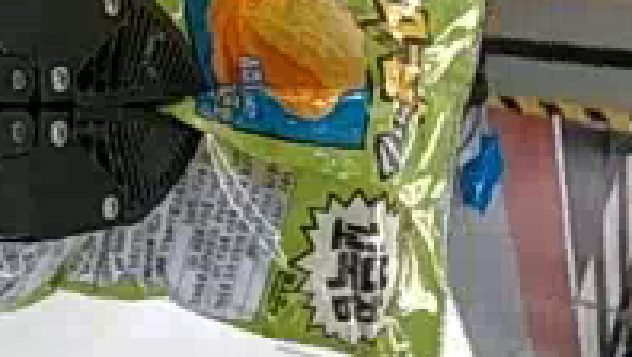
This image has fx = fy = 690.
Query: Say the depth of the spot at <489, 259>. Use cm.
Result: about 344.1 cm
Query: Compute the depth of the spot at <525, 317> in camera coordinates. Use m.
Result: about 4.290 m
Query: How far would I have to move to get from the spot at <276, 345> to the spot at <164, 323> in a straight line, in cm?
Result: about 13.7 cm
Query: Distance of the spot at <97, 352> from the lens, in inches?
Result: about 17.5 in
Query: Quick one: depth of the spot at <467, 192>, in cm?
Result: about 292.4 cm
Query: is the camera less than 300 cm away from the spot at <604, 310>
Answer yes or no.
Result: no
